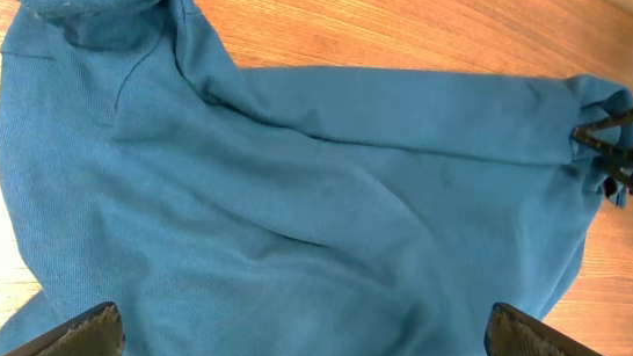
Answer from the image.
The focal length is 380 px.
> what depth is pixel (190, 336) at
(in m) A rough figure will do.
0.23
> what depth is pixel (487, 164) at
(in m) A rough figure will do.
0.37
> what depth is pixel (215, 85) at
(in m) A rough figure will do.
0.24
> what depth is pixel (35, 73) at
(in m) A rough figure will do.
0.21
> what depth is pixel (289, 53) at
(in m) A rough figure will do.
0.30
